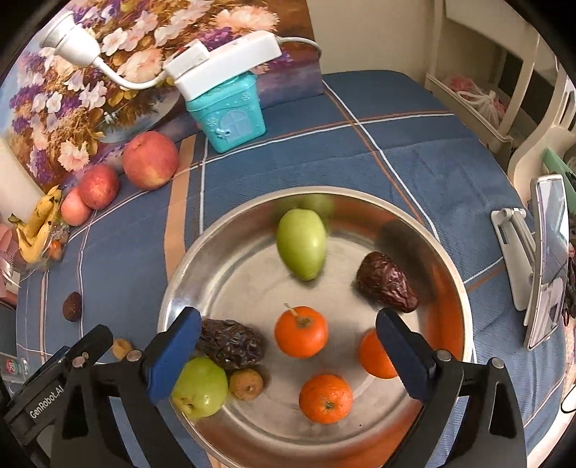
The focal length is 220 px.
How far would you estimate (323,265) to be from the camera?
17.2 centimetres

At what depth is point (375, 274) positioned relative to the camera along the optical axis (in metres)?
0.135

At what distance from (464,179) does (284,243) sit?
0.699 ft

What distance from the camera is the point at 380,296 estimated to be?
0.451ft

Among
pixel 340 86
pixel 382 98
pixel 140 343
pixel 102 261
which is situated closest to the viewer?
pixel 140 343

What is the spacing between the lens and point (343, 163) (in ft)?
0.677

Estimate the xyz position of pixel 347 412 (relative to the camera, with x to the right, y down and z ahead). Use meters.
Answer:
(0.039, 0.106, 0.109)

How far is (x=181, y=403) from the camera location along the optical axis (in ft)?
0.335

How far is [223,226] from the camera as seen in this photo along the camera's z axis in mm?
166

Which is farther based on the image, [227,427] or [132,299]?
[132,299]

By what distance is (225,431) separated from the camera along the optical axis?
117 millimetres

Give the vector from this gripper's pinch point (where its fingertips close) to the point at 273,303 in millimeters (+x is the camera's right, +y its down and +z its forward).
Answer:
(-12, 7, 38)

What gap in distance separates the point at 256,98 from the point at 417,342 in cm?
25.3

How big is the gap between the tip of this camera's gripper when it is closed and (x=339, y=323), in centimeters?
4.9

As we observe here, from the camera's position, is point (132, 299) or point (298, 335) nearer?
point (298, 335)

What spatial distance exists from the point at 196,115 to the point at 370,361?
0.266 m

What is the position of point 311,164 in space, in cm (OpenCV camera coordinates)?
(2.5, -8.4, 21.1)

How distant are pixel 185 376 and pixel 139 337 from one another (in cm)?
9.8

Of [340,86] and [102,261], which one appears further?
[340,86]

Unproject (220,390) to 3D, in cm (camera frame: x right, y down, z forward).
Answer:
(-4.3, 9.2, 11.7)

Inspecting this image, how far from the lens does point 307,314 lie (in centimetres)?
14.1

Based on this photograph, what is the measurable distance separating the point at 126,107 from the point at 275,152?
24.0 centimetres

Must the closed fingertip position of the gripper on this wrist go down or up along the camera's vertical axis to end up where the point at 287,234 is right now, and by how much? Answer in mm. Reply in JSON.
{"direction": "up", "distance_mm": 46}

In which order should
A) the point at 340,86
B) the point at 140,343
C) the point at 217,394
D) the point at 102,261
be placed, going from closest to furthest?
the point at 217,394
the point at 140,343
the point at 102,261
the point at 340,86

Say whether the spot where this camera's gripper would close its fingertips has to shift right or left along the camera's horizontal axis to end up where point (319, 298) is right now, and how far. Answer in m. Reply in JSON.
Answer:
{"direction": "right", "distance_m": 0.024}

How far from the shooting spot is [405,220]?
142 millimetres
